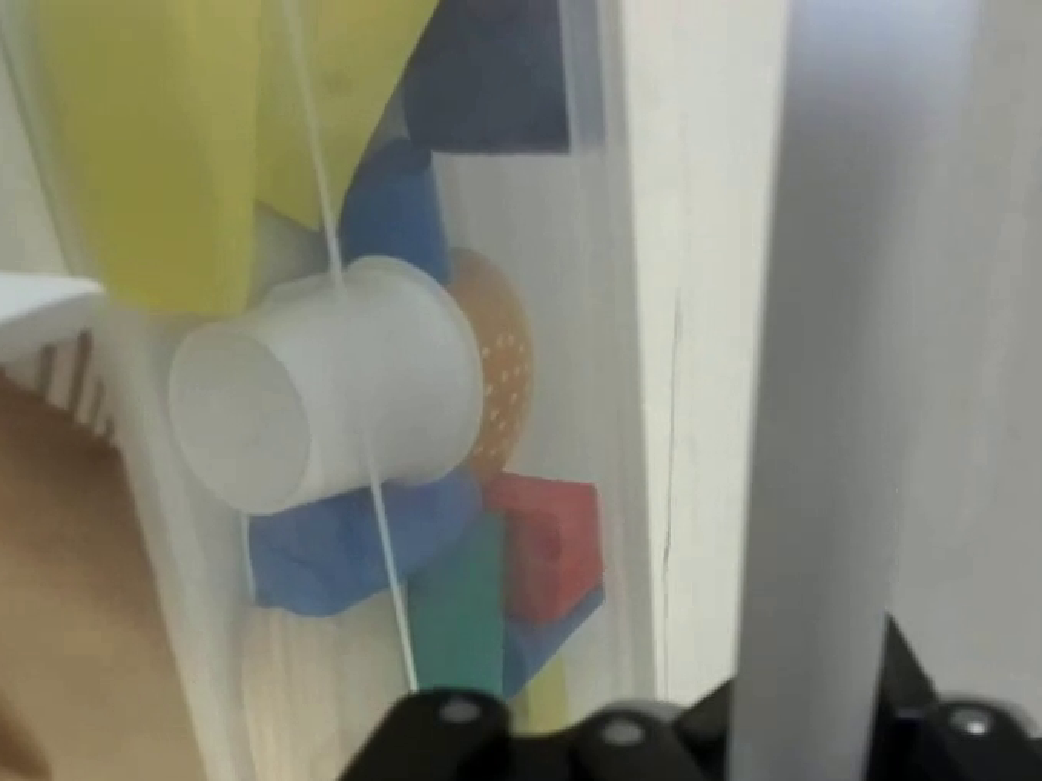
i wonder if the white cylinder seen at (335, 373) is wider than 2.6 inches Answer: no
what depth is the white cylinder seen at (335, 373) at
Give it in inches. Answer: 8.4 inches
